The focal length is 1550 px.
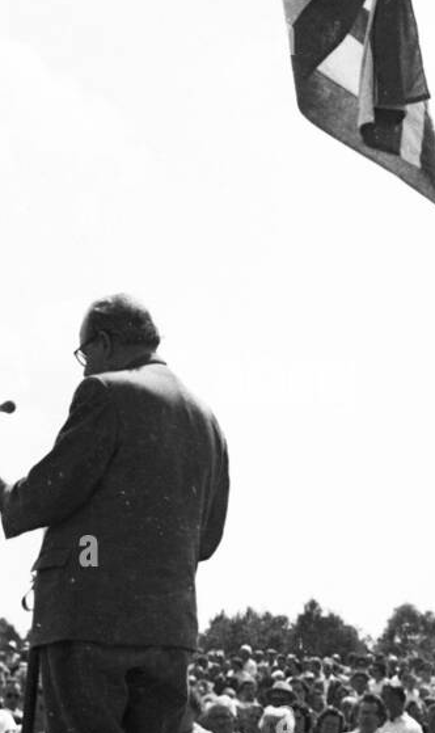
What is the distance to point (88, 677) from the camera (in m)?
3.73

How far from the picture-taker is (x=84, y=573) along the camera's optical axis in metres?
3.78

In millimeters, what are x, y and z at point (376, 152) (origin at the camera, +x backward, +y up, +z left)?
(-3278, 449, -336)

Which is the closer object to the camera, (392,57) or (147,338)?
(392,57)

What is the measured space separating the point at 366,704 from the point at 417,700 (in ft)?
9.27

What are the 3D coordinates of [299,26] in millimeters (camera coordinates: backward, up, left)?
(-3202, 693, -169)

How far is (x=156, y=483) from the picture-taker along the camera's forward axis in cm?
389

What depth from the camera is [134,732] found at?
153 inches

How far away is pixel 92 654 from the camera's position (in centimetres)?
374

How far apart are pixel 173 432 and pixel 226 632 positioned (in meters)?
13.5

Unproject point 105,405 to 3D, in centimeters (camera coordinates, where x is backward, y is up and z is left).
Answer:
(-388, -10, 28)

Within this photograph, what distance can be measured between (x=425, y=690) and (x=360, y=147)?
13.6m

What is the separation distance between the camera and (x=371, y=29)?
3297 millimetres

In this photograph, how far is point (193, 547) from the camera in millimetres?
4004

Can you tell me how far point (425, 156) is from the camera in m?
3.35

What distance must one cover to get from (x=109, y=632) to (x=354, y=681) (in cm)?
1227

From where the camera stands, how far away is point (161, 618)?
3.80 meters

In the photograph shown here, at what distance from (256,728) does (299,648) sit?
8747 mm

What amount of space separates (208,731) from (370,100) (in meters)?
5.99

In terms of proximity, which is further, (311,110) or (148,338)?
(148,338)
